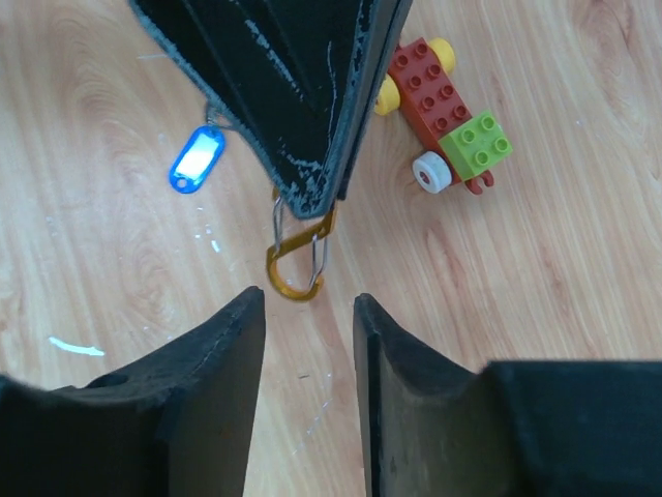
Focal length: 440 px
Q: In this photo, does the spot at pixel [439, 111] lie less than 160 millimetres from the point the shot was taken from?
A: No
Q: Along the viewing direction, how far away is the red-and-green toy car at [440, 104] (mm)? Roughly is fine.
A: Around 295 millimetres
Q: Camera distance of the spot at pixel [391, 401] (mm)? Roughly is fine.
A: Around 68 millimetres
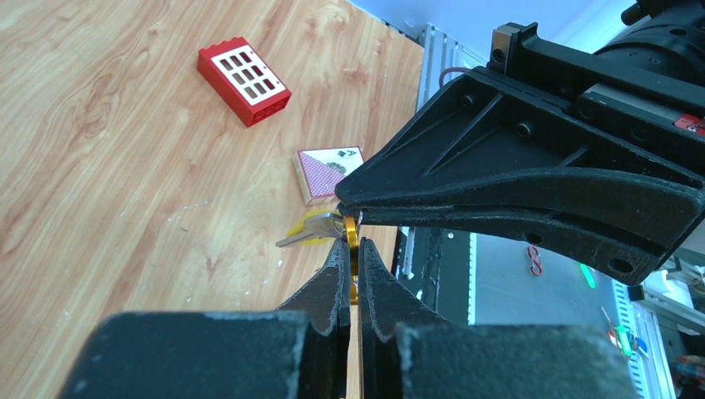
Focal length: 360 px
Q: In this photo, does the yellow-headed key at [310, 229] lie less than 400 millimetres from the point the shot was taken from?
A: Yes
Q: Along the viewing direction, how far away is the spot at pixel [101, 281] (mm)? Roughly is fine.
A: Around 314 millimetres
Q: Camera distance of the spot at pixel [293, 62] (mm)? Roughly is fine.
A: Around 511 millimetres
